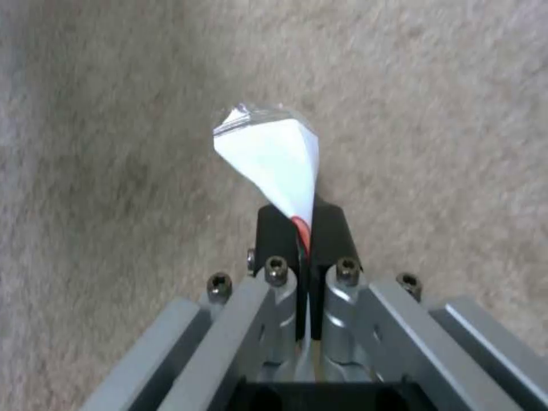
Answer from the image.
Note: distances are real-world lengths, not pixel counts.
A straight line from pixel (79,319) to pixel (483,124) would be 231 millimetres long.
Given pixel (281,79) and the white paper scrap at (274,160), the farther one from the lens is pixel (281,79).
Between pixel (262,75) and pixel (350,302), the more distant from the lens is pixel (262,75).
